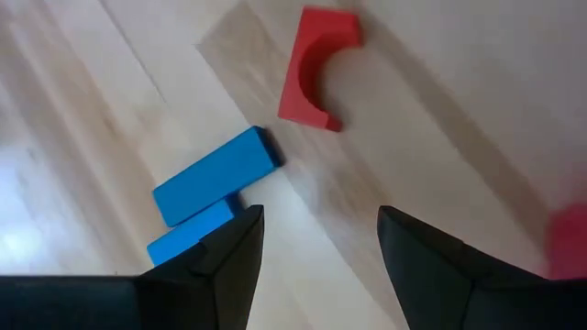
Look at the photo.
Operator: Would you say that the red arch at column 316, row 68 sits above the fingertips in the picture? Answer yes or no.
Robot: yes
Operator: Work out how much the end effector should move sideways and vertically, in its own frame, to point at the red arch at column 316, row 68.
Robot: right by 0.2 cm, then up by 5.1 cm
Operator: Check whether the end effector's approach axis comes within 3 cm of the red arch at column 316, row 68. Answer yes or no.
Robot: no
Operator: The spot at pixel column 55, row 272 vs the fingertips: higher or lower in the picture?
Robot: lower
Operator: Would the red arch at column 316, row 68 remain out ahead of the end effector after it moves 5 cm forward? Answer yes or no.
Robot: yes
